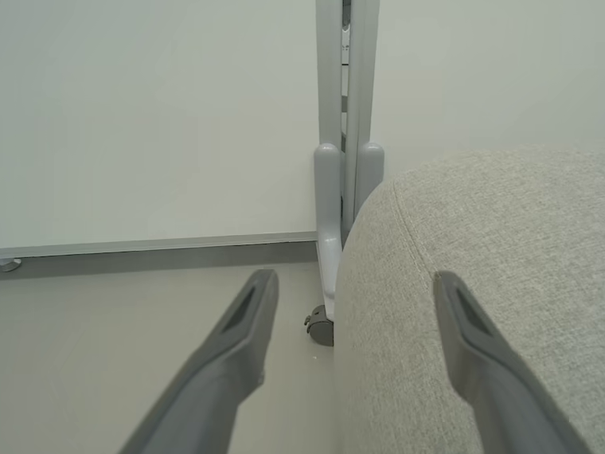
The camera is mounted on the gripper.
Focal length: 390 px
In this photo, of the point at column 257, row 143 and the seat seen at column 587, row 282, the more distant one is the point at column 257, row 143.
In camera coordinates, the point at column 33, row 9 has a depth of 19.5 inches.
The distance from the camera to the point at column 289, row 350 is 22.0 inches.
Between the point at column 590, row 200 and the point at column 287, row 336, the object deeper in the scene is the point at column 287, row 336.
